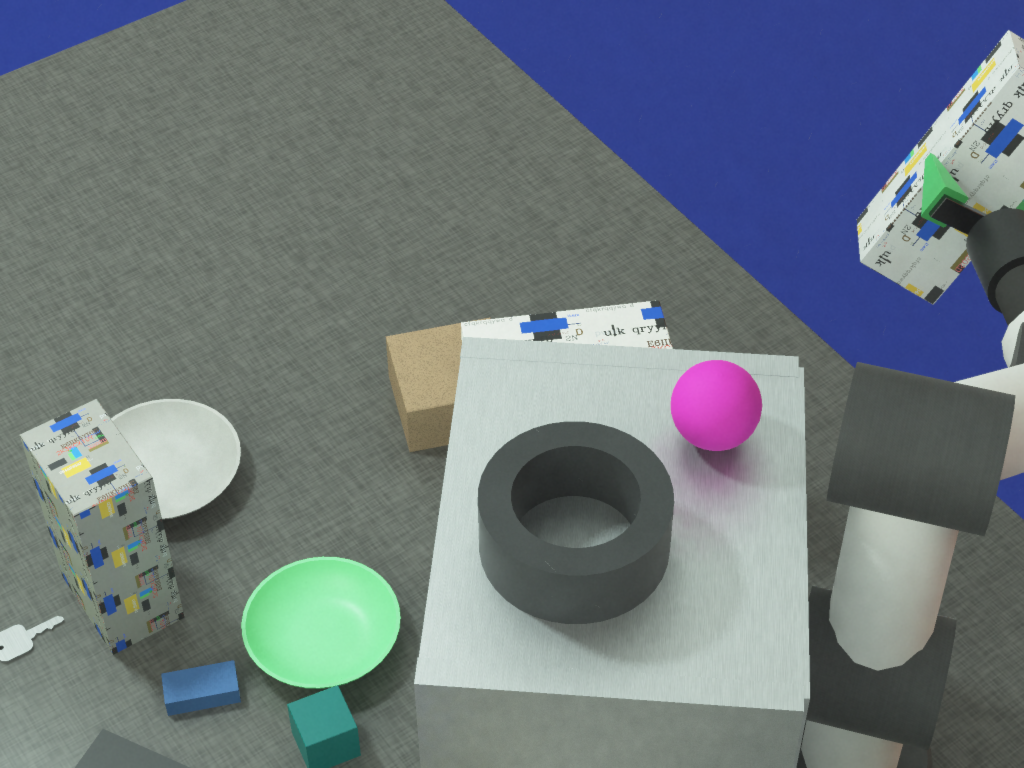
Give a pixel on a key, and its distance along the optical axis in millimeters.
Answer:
[22,639], 1498 millimeters

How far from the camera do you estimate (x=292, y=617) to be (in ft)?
4.953

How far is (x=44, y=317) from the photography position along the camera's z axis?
1.732 metres

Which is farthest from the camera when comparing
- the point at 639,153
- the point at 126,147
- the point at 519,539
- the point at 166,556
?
the point at 639,153

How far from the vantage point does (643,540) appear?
111.4 centimetres

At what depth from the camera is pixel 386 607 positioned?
149.9 cm

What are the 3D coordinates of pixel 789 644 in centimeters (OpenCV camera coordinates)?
(16.0, 15.0, 112.3)

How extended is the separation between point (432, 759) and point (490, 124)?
0.879 m

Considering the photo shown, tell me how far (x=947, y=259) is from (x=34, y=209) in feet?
2.765

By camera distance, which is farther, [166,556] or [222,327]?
[222,327]

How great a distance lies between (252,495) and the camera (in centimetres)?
159.6

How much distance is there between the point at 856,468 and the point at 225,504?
609mm

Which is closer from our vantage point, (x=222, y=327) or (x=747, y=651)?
(x=747, y=651)

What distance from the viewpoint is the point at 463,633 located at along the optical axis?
112.9cm

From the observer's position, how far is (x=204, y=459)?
63.63 inches

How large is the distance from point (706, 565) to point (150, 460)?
618 millimetres

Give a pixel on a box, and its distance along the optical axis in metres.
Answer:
(972, 160), 1.515 metres

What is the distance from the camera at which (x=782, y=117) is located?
318.5 centimetres

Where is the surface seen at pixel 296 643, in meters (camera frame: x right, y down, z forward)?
(-0.166, 0.199, 1.494)
